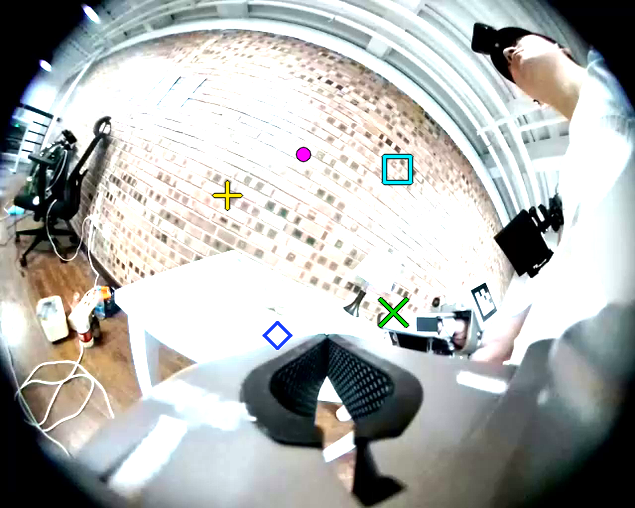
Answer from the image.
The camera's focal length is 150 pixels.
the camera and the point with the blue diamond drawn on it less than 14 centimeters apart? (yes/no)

No.

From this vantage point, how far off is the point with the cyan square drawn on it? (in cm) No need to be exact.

About 79 centimeters.

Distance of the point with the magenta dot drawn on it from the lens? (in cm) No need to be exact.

About 69 centimeters.

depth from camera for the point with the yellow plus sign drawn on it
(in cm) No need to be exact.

About 65 centimeters.

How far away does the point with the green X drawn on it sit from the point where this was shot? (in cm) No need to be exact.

About 91 centimeters.

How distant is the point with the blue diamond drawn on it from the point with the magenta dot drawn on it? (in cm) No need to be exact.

About 81 centimeters.

